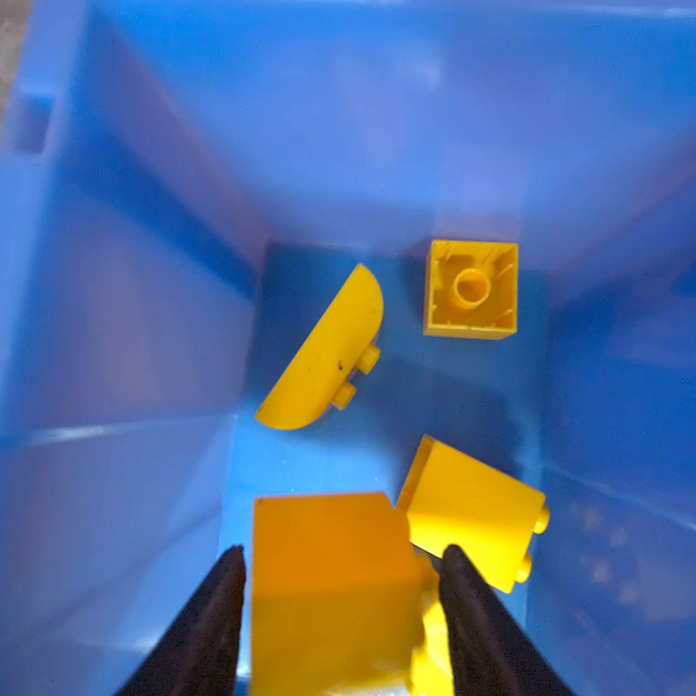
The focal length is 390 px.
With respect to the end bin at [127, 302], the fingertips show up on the right side of the frame.
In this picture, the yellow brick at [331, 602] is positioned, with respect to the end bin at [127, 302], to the right.
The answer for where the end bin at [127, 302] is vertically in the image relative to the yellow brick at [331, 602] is up.
